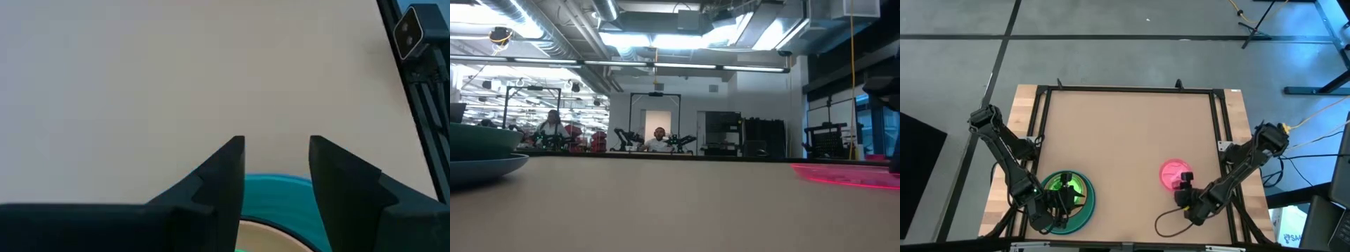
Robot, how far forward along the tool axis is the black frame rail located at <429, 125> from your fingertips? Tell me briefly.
16.5 centimetres.
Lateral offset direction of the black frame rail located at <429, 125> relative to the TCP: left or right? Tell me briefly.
Confirmed: right.
